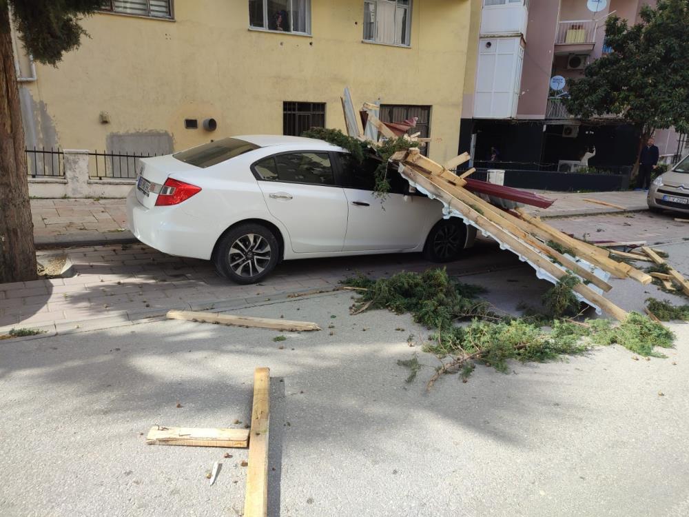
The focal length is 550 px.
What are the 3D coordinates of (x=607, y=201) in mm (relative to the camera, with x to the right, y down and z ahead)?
(7532, -1629, 15789)

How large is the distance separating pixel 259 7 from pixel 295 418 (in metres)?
13.3

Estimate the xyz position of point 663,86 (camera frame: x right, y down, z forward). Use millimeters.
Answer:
(10600, -5718, 18328)

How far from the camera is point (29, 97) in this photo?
12109mm

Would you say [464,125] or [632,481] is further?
[464,125]

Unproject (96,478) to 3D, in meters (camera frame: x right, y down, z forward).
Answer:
(-1.37, 1.21, 3.03)

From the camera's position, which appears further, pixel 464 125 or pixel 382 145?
pixel 464 125

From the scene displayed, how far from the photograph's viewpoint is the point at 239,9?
13.9 m

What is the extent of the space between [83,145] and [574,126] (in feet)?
72.2

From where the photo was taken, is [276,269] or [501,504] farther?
[276,269]

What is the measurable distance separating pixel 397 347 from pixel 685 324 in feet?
11.3

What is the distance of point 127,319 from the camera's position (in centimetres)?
531

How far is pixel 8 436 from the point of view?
11.1ft

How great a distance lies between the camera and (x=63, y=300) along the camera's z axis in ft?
18.6

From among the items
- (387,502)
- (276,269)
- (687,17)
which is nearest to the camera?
(387,502)

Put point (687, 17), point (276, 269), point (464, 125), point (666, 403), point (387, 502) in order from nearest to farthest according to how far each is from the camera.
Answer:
1. point (387, 502)
2. point (666, 403)
3. point (276, 269)
4. point (687, 17)
5. point (464, 125)

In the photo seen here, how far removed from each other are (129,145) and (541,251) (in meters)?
10.7

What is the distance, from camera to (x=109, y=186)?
1120cm

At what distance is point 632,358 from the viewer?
502 cm

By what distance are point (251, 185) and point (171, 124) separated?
864 cm

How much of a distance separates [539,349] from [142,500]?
3.51 m

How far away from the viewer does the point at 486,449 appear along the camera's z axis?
11.5ft

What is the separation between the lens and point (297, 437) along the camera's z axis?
11.5ft
